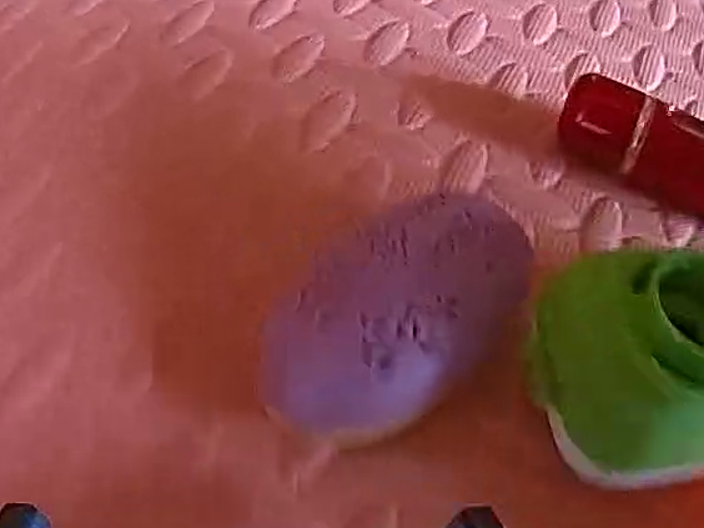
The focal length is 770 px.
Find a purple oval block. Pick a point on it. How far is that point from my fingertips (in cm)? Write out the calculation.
Where the fingertips would meet: at (246, 513), depth ~ 13.1 cm
Purple oval block: at (397, 318), depth ~ 15.3 cm
Ahead = object depth - fingertip depth = 15.3 - 13.1 = 2.2 cm
Right of the fingertips ~ 3.0 cm
Down from the fingertips ~ -3.4 cm
Distance = sqrt(ahead**2 + right**2 + down**2) = sqrt(2.2**2 + 3.0**2 + (-3.4)**2) = 5.0 cm
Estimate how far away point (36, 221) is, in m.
0.207
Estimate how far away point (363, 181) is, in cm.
21.1
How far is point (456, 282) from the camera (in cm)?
15.8
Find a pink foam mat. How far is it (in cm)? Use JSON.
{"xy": [4, 144], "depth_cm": 22.5}
